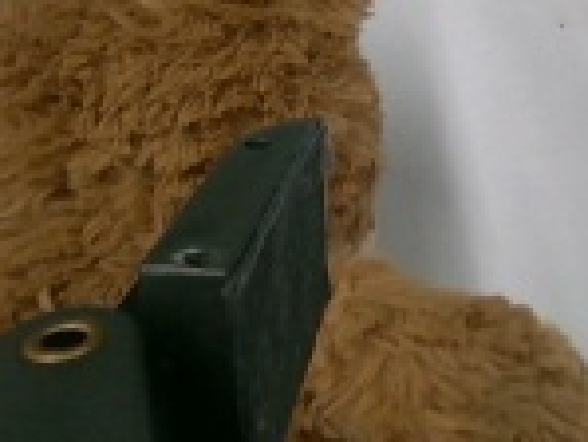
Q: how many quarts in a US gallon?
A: There are 4 quarts in a US gallon.
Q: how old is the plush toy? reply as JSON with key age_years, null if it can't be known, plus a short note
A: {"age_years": null, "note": "can't tell age from a photo"}
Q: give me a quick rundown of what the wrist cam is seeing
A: A dark gripper part with holes in it reaches in from the lower left, right up against some furry plush material. The plush fills most of the left side and the lower right corner. The upper right is a plain pale surface.
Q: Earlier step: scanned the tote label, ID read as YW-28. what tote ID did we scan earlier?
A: The tote ID scanned earlier was YW-28.
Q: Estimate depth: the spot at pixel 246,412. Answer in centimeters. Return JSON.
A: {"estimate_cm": 7.5}
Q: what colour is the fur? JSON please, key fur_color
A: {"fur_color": "brown"}
